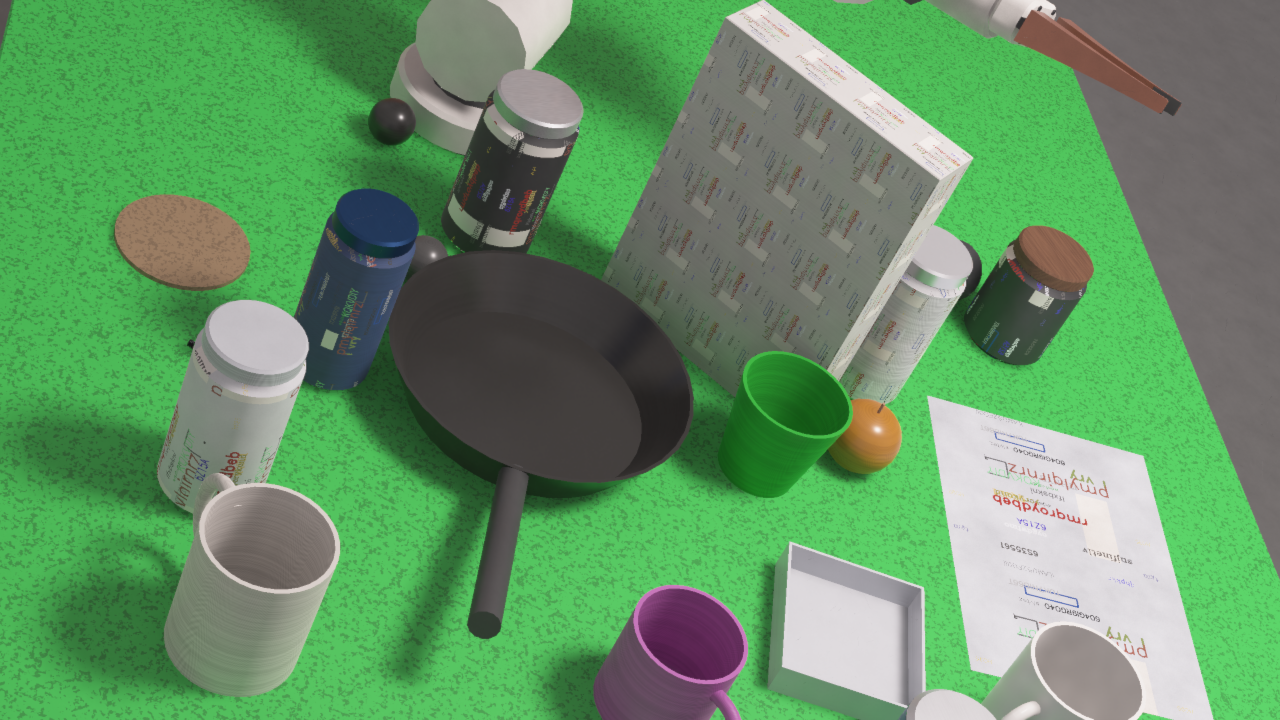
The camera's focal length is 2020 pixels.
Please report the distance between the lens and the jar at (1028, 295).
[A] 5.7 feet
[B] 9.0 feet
A
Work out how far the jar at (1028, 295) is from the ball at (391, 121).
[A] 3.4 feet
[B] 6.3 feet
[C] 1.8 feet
C
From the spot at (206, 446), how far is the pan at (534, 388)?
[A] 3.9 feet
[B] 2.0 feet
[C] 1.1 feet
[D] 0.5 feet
C
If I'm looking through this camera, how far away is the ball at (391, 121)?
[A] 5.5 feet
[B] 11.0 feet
A
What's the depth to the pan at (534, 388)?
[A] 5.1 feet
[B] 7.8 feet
A
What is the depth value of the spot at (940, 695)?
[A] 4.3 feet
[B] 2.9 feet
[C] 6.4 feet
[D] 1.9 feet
A
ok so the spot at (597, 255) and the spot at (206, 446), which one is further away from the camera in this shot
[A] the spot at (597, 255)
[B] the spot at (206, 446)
A
